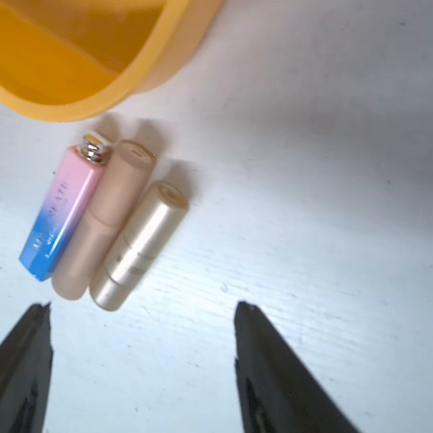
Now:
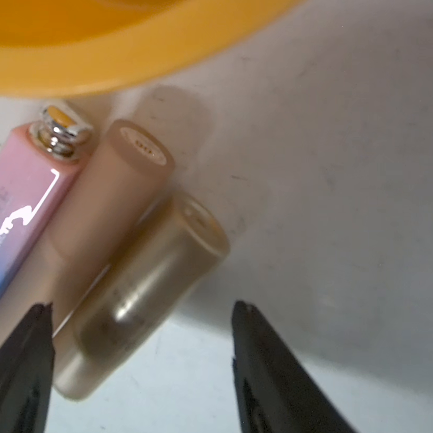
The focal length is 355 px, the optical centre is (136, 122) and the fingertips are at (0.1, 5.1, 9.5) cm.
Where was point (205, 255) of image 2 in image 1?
[174, 214]
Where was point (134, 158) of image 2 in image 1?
[133, 161]
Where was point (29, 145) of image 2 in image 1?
[76, 156]
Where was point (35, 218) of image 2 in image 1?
[81, 198]
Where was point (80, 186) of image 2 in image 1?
[105, 179]
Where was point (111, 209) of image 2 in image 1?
[122, 191]
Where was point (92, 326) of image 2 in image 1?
[116, 264]
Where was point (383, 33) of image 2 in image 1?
[266, 79]
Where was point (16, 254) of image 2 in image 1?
[72, 222]
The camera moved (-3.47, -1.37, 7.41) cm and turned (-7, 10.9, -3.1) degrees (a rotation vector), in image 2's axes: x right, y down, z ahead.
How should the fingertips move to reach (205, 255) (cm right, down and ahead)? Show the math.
In image 1: (174, 214)
Lens distortion: small
Corrected for the turn = (174, 214) rotated by (7, -10.9, 3.1) degrees = (102, 169)
Disparity in x = 102 − 205 = -103 px
Pixels from centre = 102 − 136 = -34 px
Depth = (focal length × move right − pixels from centre × move ahead) ÷ disparity = (355 × (-3.47) − (-34) × 7.41) ÷ (-103) = (-1231.85 − (-251.94)) ÷ (-103) = -979.91 ÷ (-103) = 9.5 cm
Right of the camera ≈ 1.9 cm
Down from the camera ≈ 3.3 cm
Offset = (right, down, depth) − fingertips = (1.9, 3.3, 9.5) − (0.1, 5.1, 9.5) = (1.8, -1.8, 0.0) cm
Is that point where the fingertips would close? maybe
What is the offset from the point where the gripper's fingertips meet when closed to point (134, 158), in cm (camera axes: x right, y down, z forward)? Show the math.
In image 1: (133, 161)
Lens distortion: small
Corrected for the turn = (133, 161) rotated by (7, -10.9, 3.1) degrees = (64, 116)
Disparity in x = 64 − 134 = -70 px
Pixels from centre = 64 − 136 = -72 px
Depth = (focal length × move right − pixels from centre × move ahead) ÷ disparity = (355 × (-3.47) − (-72) × 7.41) ÷ (-70) = (-1231.85 − (-533.52)) ÷ (-70) = -698.33 ÷ (-70) = 10.0 cm
Right of the camera = (x − centre x) × depth ÷ focal length = (134 − 136) × 10.0 ÷ 355 = -0.1 cm
Down from the camera = (y − centre y) × depth ÷ focal length = (158 − 122) × 10.0 ÷ 355 = 1.0 cm
Offset = (right, down, depth) − fingertips = (-0.1, 1.0, 10.0) − (0.1, 5.1, 9.5) = (-0.2, -4.1, 0.5) cm
Is that point where the fingertips would close? no
